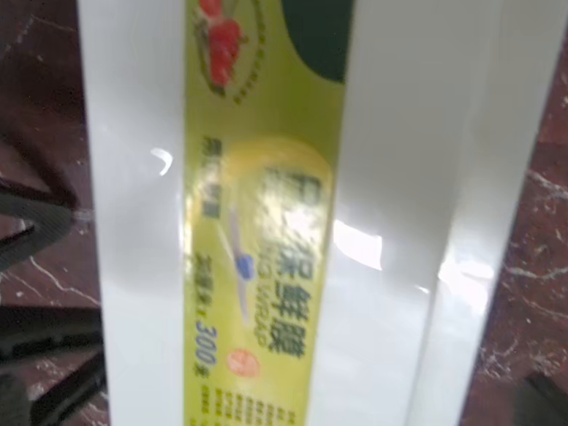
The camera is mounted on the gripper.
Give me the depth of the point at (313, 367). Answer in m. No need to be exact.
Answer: 0.12
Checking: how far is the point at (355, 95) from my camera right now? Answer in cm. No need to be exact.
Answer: 9
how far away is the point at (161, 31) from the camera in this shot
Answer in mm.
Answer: 85
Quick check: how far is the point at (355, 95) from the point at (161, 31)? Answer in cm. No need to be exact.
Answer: 4
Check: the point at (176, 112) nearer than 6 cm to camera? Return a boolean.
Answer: False
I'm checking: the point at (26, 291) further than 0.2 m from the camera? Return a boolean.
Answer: True
